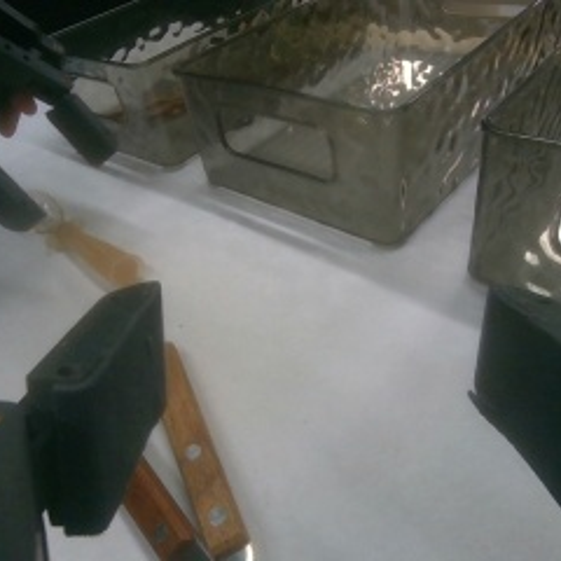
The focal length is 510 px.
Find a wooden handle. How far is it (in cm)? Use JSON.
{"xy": [157, 515], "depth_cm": 16.5}
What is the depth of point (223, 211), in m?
0.317
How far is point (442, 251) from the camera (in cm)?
25.9
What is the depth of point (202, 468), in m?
0.177
